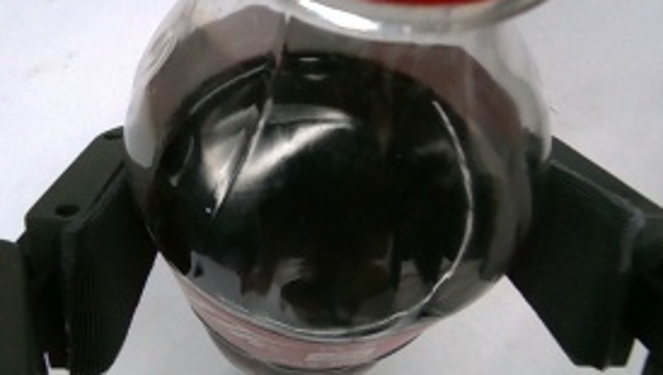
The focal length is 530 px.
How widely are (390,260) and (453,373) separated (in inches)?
6.84

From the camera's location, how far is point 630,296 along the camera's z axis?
82 mm

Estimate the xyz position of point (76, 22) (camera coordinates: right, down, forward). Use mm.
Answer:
(-136, -87, 263)

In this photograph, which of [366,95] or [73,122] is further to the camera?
[73,122]

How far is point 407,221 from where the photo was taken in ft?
0.202

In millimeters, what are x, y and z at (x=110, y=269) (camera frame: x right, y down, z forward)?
(-34, 13, 79)

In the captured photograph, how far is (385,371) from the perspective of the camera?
21.5cm

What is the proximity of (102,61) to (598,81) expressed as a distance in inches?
10.39

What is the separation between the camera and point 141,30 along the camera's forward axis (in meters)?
0.266

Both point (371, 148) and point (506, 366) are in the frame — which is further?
point (506, 366)

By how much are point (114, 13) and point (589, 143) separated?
0.841 ft

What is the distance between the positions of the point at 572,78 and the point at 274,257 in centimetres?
27.7

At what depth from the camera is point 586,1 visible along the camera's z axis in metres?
0.321

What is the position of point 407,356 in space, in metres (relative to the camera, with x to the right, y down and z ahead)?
(0.030, 0.067, 0.218)

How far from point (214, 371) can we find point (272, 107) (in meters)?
0.170

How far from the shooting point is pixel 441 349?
22.1cm

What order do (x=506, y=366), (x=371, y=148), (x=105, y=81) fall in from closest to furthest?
(x=371, y=148) < (x=506, y=366) < (x=105, y=81)

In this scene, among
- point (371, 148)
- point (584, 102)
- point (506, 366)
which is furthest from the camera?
point (584, 102)

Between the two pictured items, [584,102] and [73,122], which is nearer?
[73,122]

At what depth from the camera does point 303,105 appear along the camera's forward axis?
6.0 centimetres

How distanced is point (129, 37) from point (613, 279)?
9.89 inches

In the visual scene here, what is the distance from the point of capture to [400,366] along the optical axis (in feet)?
0.710

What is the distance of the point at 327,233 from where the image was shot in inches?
2.40
